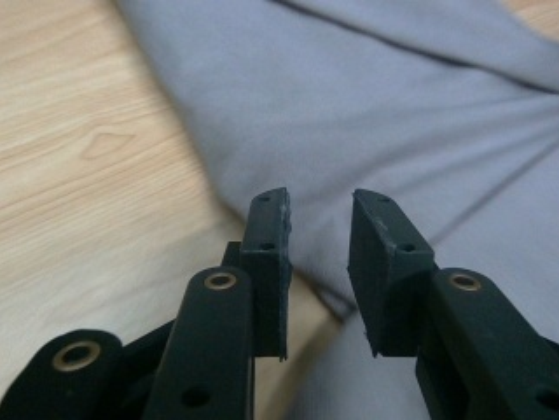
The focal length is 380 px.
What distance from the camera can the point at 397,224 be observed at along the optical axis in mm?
84

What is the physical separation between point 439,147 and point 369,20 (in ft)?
0.27

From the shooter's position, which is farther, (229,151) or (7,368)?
(229,151)

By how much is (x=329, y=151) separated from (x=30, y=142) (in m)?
0.12

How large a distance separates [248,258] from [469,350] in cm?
4.1

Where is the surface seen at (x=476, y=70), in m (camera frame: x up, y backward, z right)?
(0.074, -0.200, 0.105)

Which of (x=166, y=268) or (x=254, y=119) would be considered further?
(x=254, y=119)

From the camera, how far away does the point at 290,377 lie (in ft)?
0.37

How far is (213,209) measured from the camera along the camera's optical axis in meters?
0.14

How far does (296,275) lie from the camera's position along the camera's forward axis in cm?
12.4

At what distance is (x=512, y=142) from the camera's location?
177 mm

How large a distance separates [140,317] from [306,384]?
0.06 meters

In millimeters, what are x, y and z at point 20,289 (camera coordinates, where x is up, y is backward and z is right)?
(-26, -123, -84)

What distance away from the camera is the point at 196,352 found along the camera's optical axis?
0.181 feet

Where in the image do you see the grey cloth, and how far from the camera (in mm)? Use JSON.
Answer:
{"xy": [441, 114], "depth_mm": 180}

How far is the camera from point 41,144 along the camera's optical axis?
0.15 m

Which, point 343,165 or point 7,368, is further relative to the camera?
point 343,165

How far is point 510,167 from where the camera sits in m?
0.17
